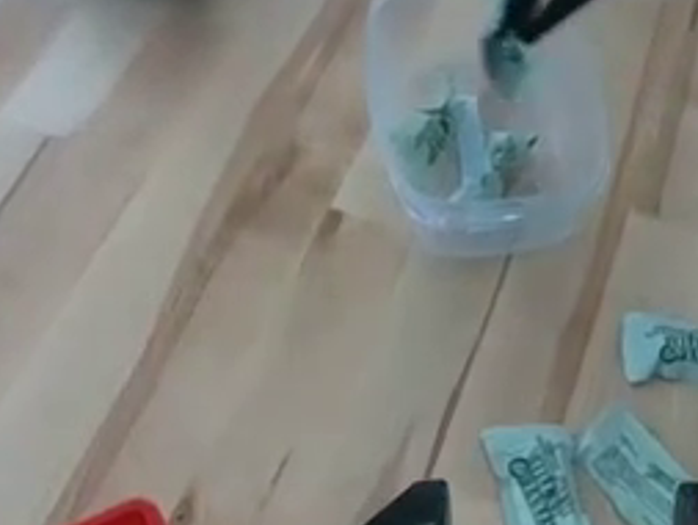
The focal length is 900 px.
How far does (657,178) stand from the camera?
0.415m

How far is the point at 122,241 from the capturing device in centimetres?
42.1

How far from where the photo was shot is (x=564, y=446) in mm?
336

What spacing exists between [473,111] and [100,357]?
0.669 feet

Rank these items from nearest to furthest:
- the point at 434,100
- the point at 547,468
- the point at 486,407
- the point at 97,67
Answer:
the point at 547,468, the point at 486,407, the point at 434,100, the point at 97,67

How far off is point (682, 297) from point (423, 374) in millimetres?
119

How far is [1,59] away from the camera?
495 mm

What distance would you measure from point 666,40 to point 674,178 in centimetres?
9.3

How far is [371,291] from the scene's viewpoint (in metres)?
0.393

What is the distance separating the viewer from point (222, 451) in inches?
14.04

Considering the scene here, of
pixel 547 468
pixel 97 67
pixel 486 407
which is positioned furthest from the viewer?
pixel 97 67

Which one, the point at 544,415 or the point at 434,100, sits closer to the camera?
the point at 544,415

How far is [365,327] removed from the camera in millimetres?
383

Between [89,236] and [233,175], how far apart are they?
0.228 ft

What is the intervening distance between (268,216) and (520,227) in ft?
0.375

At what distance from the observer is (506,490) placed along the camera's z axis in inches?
13.06

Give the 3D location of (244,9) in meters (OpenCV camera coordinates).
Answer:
(-0.053, -0.132, 0.504)

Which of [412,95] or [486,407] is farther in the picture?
[412,95]

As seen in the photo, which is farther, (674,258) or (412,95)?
(412,95)

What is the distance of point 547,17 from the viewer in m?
0.339

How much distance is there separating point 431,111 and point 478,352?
0.120 metres

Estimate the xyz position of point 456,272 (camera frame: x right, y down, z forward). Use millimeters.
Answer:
(48, 4, 395)

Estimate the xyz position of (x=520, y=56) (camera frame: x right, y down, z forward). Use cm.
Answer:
(7.0, -8.3, 36.8)
